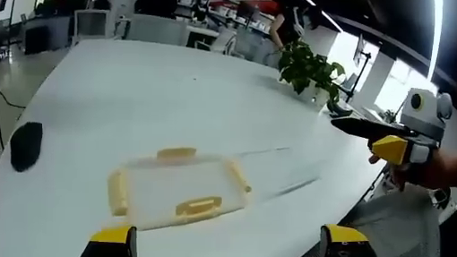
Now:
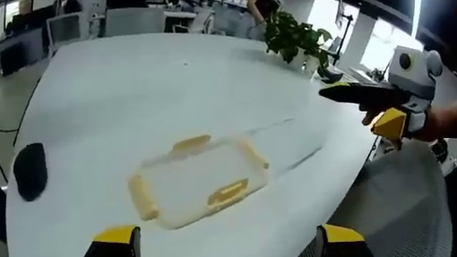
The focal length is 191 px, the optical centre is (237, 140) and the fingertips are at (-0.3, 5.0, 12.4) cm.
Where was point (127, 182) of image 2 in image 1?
[108, 176]
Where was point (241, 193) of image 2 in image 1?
[213, 211]
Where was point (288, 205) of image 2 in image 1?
[264, 231]
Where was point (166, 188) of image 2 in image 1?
[141, 190]
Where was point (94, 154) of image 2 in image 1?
[86, 145]
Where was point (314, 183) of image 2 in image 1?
[301, 212]
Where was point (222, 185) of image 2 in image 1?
[193, 198]
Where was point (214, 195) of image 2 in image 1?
[182, 206]
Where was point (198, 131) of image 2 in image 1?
[186, 143]
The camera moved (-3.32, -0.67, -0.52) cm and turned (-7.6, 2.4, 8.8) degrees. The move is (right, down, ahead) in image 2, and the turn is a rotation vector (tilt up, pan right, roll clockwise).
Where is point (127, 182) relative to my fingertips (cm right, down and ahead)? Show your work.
Match in image 1: (108, 176)
Lens distortion: too large to triangulate
Depth ≈ 21.8 cm
Right of the camera ≈ -14.6 cm
Down from the camera ≈ 5.6 cm
From the fingertips = (right, down, depth) - fingertips = (-14.6, 5.6, 21.8) - (-0.3, 5.0, 12.4) = (-14.3, 0.6, 9.4) cm
Between the fingers? no
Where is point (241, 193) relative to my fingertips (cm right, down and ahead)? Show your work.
Match in image 1: (213, 211)
Lens distortion: small
With the camera's turn undone = (213, 211) rotated by (7.6, -2.4, -8.8) degrees = (215, 187)
Parallax in x = 215 - 241 = -26 px
Pixels from centre = 215 - 237 = -22 px
Depth = (focal length * move right - pixels from centre * move ahead) / parallax = (191 * (-3.32) - (-22) * (-0.52)) / (-26) = (-634.12 - 11.44) / (-26) = -645.56 / (-26) = 24.8 cm
Right of the camera ≈ 0.5 cm
Down from the camera ≈ 7.2 cm
From the fingertips = (right, down, depth) - fingertips = (0.5, 7.2, 24.8) - (-0.3, 5.0, 12.4) = (0.8, 2.2, 12.4) cm
Between the fingers? no
